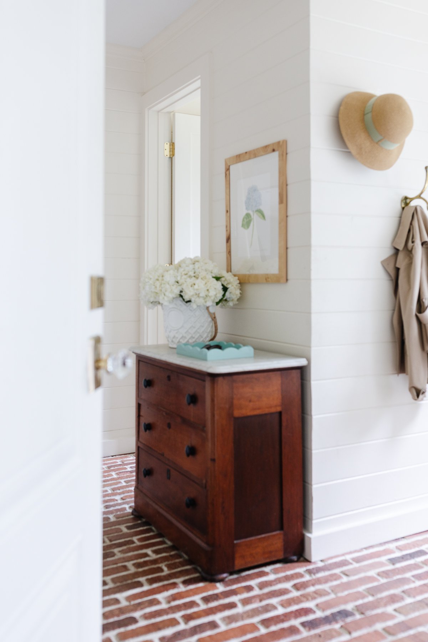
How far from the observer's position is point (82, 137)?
0.88m

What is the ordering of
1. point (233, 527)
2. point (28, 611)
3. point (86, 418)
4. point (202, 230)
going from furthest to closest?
1. point (202, 230)
2. point (233, 527)
3. point (86, 418)
4. point (28, 611)

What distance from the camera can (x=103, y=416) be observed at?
3.88 m

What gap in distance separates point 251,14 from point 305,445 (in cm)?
205

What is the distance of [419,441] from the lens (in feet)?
8.89

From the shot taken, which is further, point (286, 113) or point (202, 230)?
point (202, 230)

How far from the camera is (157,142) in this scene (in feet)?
13.0

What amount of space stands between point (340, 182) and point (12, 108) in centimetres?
199

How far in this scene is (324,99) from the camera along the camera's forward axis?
2.40m

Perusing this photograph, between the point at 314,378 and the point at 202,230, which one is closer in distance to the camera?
the point at 314,378

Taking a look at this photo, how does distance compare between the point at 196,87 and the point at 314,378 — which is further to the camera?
the point at 196,87

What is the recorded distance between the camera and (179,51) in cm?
348

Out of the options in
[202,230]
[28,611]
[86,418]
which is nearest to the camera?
[28,611]

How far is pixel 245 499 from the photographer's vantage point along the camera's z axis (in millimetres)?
2285

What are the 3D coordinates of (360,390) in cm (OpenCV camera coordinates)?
(65, 31, 252)

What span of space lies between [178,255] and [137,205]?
1.55ft

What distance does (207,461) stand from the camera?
2258 mm

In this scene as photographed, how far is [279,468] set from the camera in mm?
2357

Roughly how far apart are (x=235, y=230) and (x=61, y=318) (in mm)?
2149

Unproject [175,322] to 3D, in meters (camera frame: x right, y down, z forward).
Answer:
(-0.19, 0.01, 2.76)

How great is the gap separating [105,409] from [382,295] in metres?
2.17

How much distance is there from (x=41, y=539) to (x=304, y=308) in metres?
1.82

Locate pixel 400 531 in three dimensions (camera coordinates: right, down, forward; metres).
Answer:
(0.86, 0.98, 2.62)
